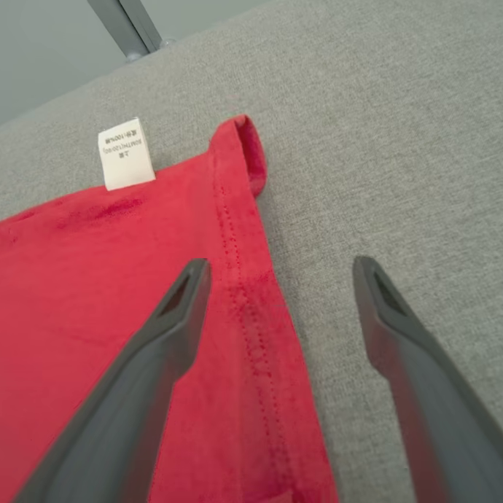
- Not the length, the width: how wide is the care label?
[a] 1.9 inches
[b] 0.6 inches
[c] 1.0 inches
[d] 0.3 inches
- [c]
